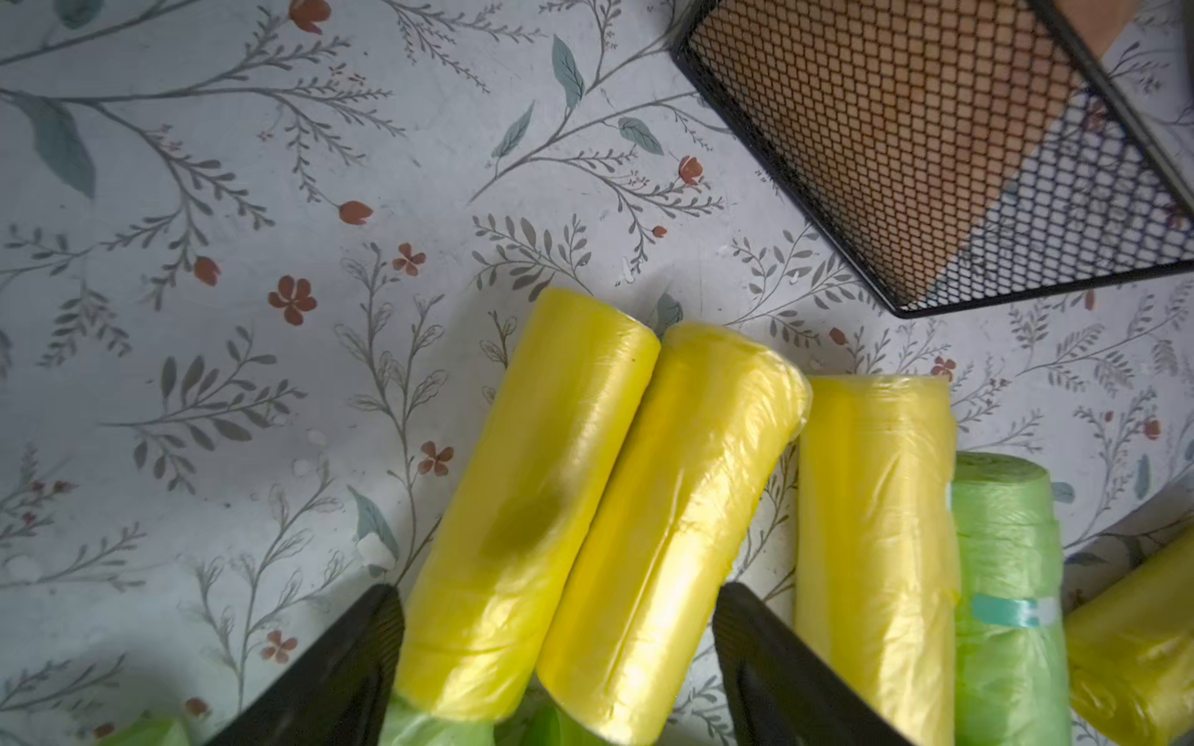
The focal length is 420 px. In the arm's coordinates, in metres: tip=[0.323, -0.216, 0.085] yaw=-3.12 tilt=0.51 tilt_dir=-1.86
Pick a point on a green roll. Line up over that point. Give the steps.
Green roll: at (1013, 679)
Spot straight below the gripper: (547, 539)
Offset right in the picture ~ 0.179 m
Offset up in the picture ~ -0.060 m
Picture right, in the arm's axes = (cos(yaw), sin(yaw)) = (cos(-3.12), sin(-3.12)) = (-1.000, -0.022)
Picture up, in the arm's axes = (-sin(yaw), cos(yaw)) = (0.022, -1.000)
Move = offset right * picture right + offset up * picture up = 0.179 * (-1.000, -0.022) + (-0.060) * (0.022, -1.000) = (-0.180, 0.056) m
Target = tip + move = (0.323, -0.216) + (-0.180, 0.056) = (0.143, -0.160) m
Length of the move = sqrt((-0.180)**2 + 0.056**2) = 0.189 m
Lined up before moving (within 0.02 m)? 0.189 >= 0.02, so no
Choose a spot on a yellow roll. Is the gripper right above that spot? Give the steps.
Yellow roll: at (487, 592)
Spot straight below the gripper: (547, 539)
Offset right in the picture ~ -0.019 m
Offset up in the picture ~ -0.013 m
Picture right, in the arm's axes = (cos(yaw), sin(yaw)) = (cos(-3.12), sin(-3.12)) = (-1.000, -0.022)
Picture up, in the arm's axes = (-sin(yaw), cos(yaw)) = (0.022, -1.000)
Move = offset right * picture right + offset up * picture up = -0.019 * (-1.000, -0.022) + (-0.013) * (0.022, -1.000) = (0.019, 0.013) m
Target = tip + move = (0.323, -0.216) + (0.019, 0.013) = (0.342, -0.203) m
Length of the move = sqrt(0.019**2 + 0.013**2) = 0.023 m
Lined up (within 0.02 m)? 0.023 >= 0.02, so no
